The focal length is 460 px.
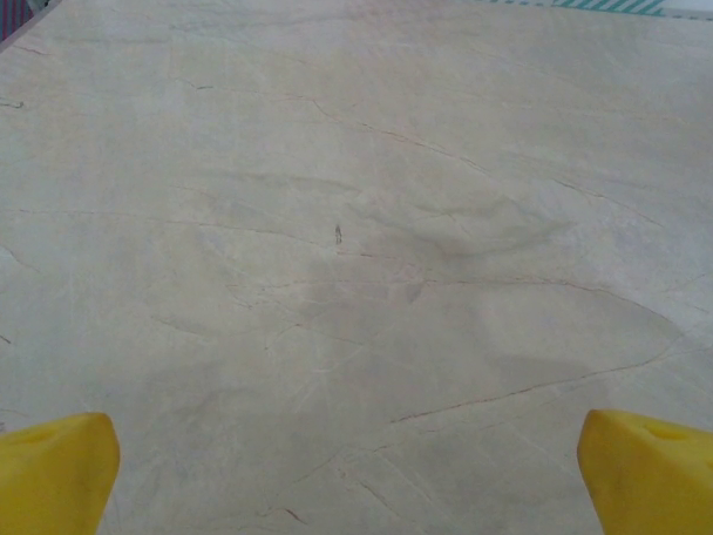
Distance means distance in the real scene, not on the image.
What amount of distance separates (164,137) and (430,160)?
0.139 m

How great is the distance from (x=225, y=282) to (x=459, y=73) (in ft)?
0.676

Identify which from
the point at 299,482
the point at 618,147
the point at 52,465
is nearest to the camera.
the point at 52,465

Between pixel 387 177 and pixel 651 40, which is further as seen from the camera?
pixel 651 40

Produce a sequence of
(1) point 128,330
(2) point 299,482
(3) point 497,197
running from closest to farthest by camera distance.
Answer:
(2) point 299,482, (1) point 128,330, (3) point 497,197

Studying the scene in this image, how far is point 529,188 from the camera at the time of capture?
0.226 meters

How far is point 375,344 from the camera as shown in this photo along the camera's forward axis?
16.8 cm

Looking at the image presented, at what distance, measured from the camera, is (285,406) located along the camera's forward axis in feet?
0.498

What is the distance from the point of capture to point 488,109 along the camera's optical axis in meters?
0.267

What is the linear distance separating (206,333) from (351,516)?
0.260 feet

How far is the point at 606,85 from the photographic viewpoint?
11.52 inches

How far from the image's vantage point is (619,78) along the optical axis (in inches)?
11.77

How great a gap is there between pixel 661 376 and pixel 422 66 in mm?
222

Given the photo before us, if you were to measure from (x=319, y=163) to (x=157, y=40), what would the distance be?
168 mm

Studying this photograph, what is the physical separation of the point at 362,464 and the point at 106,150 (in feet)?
0.643

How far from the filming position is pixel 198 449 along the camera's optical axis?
14.1 cm

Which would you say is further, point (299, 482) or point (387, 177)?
point (387, 177)

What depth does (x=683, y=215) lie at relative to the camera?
0.220 meters

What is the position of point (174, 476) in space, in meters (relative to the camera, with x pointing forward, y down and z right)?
(0.136, 0.063, -0.055)

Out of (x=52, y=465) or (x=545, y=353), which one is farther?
(x=545, y=353)

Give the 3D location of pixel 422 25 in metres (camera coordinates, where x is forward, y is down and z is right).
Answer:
(0.333, -0.176, 0.048)

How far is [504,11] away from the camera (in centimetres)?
35.6

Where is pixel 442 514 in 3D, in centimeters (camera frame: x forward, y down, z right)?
(13.5, 7.2, 2.5)
